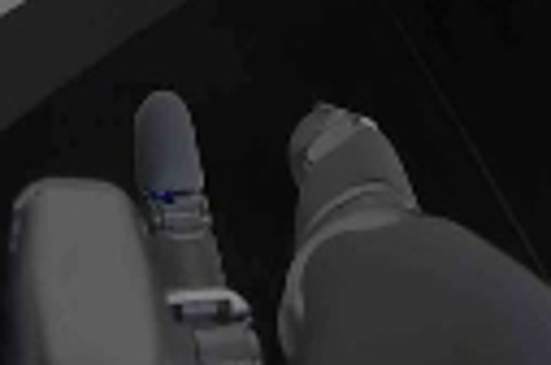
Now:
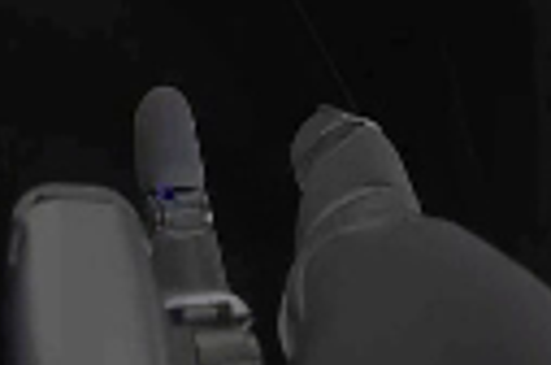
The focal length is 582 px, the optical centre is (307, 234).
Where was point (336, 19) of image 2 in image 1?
[463, 77]
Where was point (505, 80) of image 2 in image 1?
out of view
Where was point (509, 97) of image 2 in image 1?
out of view
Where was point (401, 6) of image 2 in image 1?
[527, 60]
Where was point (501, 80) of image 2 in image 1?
out of view
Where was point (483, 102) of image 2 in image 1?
out of view
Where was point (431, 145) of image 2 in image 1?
out of view
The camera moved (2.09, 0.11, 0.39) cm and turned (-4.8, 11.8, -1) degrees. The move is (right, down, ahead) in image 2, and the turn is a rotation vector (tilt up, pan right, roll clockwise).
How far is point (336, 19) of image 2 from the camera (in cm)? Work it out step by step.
Match in image 1: (463, 77)
Lens distortion: too large to triangulate
Estimated depth ≈ 95.6 cm
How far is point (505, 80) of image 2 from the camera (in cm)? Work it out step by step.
Match in image 1: out of view, so can't triangulate
Estimated depth ≈ 112.1 cm
